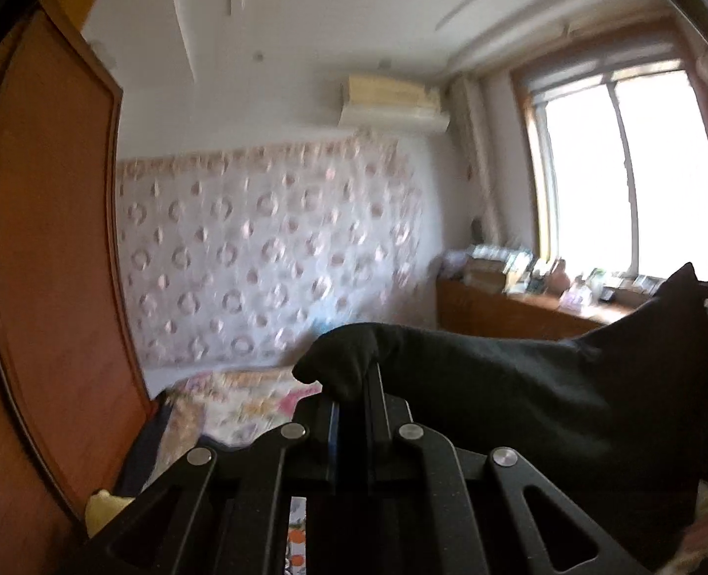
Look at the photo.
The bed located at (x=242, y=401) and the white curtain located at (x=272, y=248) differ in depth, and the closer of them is the bed.
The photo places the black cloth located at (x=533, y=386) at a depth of 15 cm.
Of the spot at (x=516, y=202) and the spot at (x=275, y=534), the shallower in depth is the spot at (x=275, y=534).
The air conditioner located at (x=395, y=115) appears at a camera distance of 177 cm.
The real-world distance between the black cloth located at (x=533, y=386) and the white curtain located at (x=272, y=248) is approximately 180 cm.
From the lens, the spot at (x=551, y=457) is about 13 cm away.
